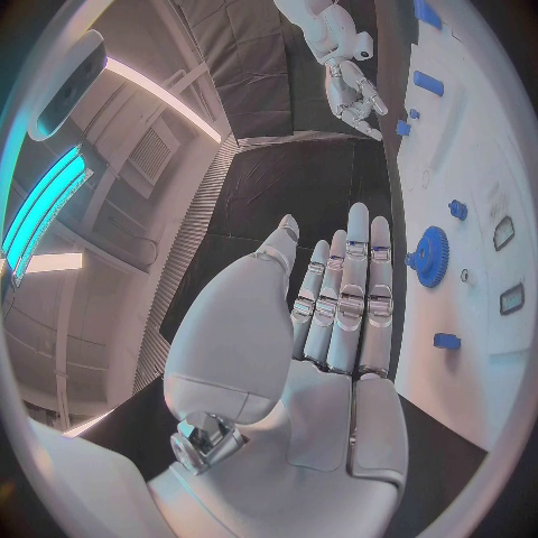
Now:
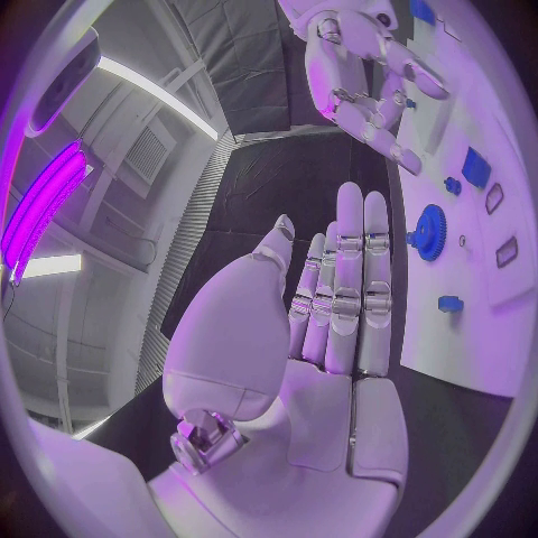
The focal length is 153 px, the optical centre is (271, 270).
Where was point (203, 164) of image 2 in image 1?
[206, 166]
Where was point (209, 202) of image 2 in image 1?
[210, 205]
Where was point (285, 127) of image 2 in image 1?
[287, 132]
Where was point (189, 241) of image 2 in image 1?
[191, 243]
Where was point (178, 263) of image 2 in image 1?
[179, 265]
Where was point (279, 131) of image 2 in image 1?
[282, 136]
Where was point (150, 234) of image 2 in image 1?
[152, 235]
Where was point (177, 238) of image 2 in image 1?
[178, 239]
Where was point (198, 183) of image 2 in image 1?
[201, 185]
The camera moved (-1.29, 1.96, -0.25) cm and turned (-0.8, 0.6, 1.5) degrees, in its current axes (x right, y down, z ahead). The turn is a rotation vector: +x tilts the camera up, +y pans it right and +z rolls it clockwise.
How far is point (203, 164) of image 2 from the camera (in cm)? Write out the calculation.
Match in image 1: (206, 166)
Lens distortion: too large to triangulate
Estimated depth ~ 180.8 cm
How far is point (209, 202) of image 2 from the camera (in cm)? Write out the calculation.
Match in image 1: (210, 205)
Lens distortion: too large to triangulate
Estimated depth ~ 136.9 cm
